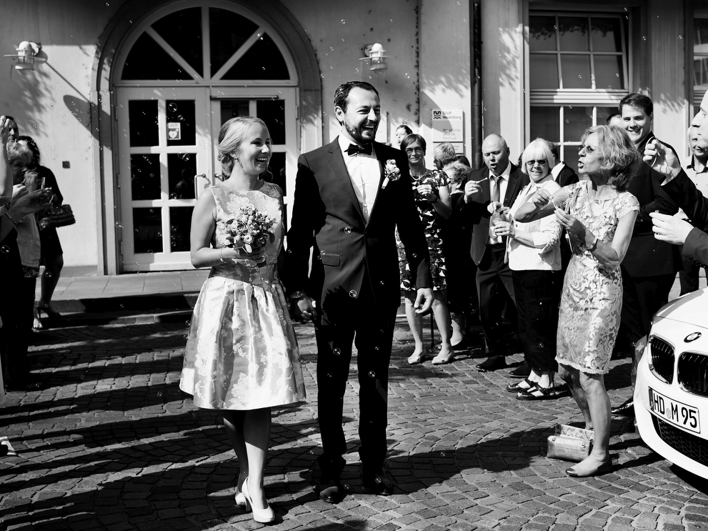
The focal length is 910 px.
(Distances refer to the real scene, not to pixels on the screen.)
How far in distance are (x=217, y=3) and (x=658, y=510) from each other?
39.7 feet

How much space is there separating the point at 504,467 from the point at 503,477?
0.19 meters

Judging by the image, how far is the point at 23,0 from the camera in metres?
14.2

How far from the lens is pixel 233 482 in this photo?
16.8 ft

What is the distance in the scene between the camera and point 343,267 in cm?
476

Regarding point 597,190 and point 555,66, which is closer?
point 597,190

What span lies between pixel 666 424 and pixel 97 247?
1132cm

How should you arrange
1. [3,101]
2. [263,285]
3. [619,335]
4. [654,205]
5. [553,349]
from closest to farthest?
[263,285] < [654,205] < [553,349] < [619,335] < [3,101]

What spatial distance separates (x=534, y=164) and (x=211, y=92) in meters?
9.12

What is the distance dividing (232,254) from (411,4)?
11.5 meters

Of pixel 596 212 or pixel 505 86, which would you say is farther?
pixel 505 86

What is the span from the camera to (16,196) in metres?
5.82

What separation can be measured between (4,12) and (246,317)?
1150cm

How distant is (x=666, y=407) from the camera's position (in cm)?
469

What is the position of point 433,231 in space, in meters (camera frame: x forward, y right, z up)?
(8.47, 0.74, 0.32)

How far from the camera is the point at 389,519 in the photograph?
14.7 feet

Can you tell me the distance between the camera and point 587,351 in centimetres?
506

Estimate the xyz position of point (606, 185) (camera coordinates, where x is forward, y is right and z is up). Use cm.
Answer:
(507, 142, 45)

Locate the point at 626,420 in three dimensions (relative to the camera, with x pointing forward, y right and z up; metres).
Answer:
(6.32, 1.92, -1.09)

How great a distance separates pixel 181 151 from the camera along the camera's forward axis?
14878 mm

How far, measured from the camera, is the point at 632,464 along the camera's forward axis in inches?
210

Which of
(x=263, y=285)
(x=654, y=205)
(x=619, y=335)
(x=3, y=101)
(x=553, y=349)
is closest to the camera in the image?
(x=263, y=285)

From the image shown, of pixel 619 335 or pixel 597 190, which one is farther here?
pixel 619 335
